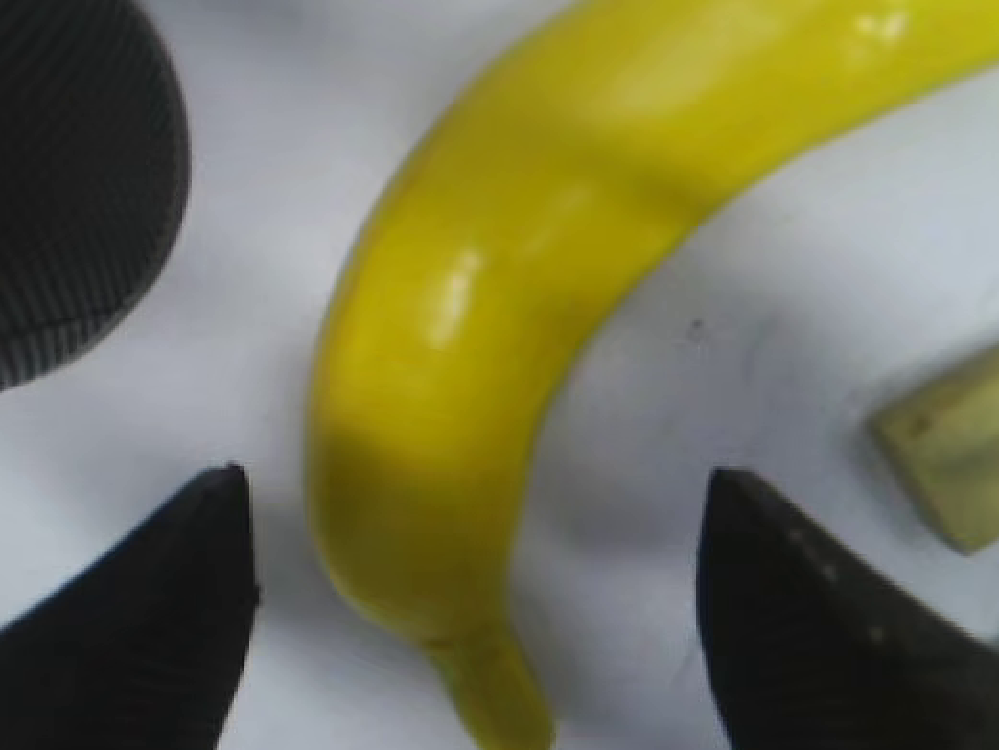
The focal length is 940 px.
the yellow eraser sideways correction:
right 7.9 cm
fingers to the yellow eraser forward along the gripper's axis:
2.9 cm
